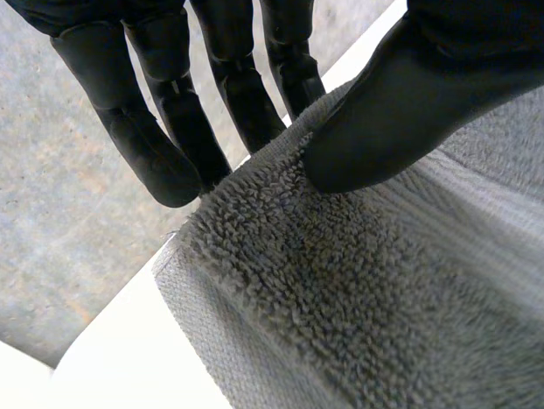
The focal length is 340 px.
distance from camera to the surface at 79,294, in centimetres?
It's 54.1 cm away.

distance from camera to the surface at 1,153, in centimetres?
It's 47.5 cm away.

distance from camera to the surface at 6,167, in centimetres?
It's 48.0 cm away.

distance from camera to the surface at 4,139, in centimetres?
It's 47.5 cm away.

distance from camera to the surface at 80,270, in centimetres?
It's 53.7 cm away.

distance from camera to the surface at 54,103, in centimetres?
It's 49.3 cm away.

